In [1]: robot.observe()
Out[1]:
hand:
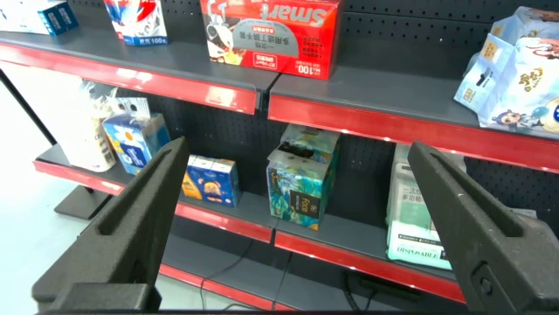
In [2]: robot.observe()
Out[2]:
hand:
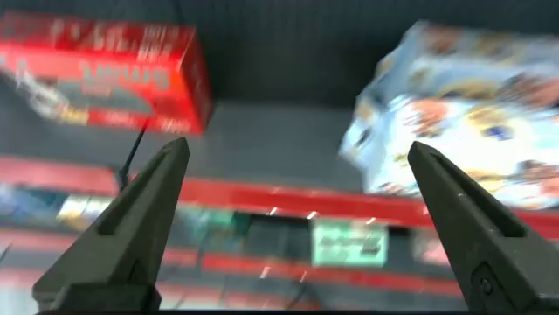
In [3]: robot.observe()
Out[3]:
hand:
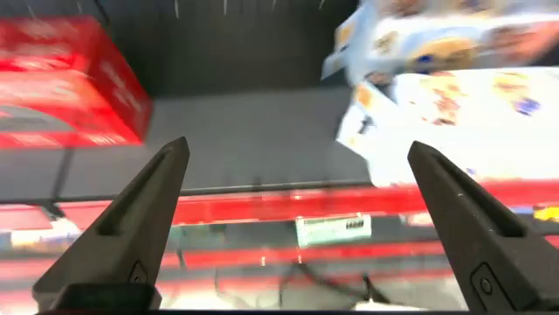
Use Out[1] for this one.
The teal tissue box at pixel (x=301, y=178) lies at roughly 0.618 m from the camera.
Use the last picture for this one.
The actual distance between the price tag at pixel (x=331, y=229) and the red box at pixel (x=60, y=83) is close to 0.557 m.
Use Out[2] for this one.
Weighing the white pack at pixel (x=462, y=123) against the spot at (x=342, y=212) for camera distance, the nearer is the white pack at pixel (x=462, y=123).
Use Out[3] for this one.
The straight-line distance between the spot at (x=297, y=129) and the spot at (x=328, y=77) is 0.094 m.
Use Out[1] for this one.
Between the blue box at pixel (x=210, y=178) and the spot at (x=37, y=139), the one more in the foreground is the blue box at pixel (x=210, y=178).
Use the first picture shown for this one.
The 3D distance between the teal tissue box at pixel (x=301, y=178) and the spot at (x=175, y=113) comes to 0.544 m.
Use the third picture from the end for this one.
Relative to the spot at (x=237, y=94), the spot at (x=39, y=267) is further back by 0.608 m.
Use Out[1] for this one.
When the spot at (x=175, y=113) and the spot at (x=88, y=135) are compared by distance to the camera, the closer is the spot at (x=88, y=135).
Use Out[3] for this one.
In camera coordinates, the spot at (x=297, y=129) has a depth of 0.348 m.
